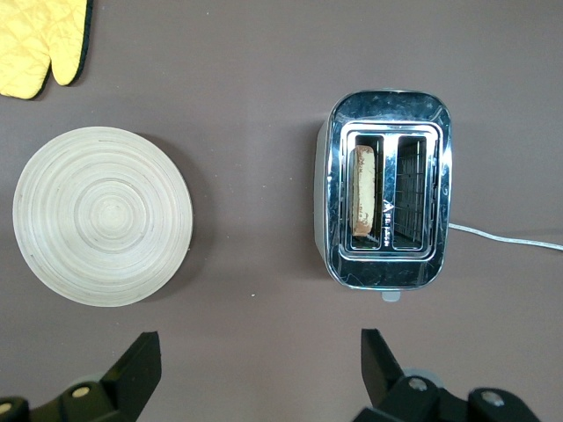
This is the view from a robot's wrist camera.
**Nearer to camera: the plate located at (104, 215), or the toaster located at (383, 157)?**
The toaster sits closer.

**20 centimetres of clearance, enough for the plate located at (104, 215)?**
No.

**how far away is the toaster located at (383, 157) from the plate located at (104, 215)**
Approximately 47.9 centimetres.

